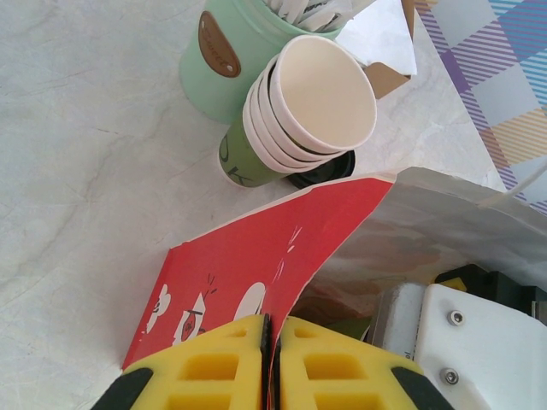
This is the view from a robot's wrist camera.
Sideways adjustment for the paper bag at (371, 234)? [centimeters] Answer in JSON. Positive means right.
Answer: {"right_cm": 5}
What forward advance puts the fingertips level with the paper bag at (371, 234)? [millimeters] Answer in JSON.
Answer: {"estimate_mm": 77}
